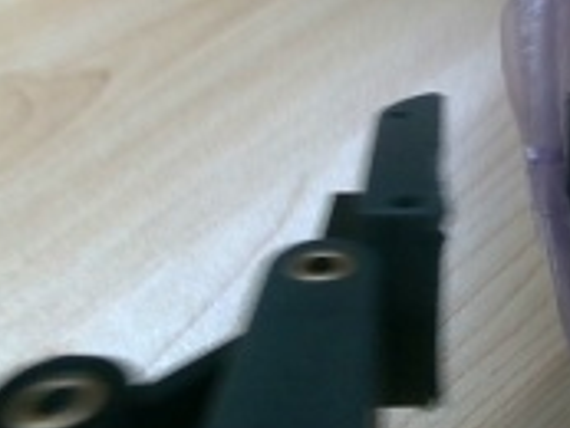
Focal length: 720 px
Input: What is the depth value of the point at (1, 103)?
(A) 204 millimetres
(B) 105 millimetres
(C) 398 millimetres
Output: (A)
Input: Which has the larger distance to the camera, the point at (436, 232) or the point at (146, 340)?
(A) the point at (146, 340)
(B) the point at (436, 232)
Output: (A)
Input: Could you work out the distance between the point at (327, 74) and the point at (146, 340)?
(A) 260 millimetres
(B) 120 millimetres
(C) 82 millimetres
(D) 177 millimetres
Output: (C)
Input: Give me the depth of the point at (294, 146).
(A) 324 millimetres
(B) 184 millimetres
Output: (B)
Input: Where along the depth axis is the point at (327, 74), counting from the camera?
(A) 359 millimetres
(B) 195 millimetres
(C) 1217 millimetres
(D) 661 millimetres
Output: (B)
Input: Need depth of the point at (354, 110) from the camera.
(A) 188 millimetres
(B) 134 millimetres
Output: (A)
